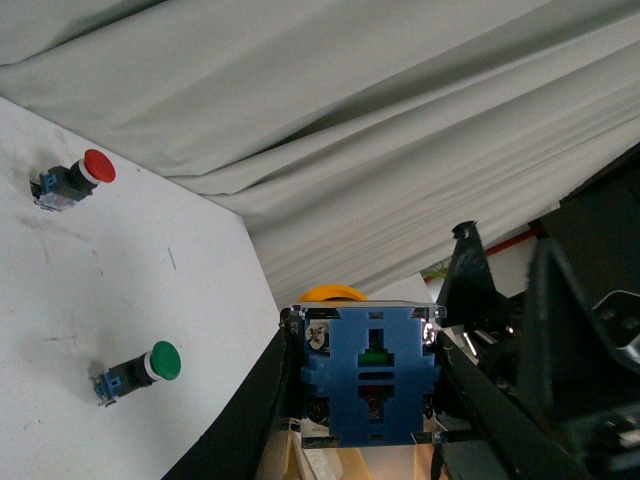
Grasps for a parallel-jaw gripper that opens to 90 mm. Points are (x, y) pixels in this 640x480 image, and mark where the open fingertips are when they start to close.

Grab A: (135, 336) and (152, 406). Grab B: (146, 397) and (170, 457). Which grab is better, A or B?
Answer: A

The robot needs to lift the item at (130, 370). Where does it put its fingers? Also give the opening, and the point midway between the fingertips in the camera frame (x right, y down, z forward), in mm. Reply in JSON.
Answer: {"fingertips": [[131, 342], [153, 400]], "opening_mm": 60, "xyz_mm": [-173, 122, 384]}

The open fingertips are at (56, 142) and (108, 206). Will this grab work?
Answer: Yes

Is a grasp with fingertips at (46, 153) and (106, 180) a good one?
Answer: Yes

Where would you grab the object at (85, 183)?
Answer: [[61, 153], [99, 200]]

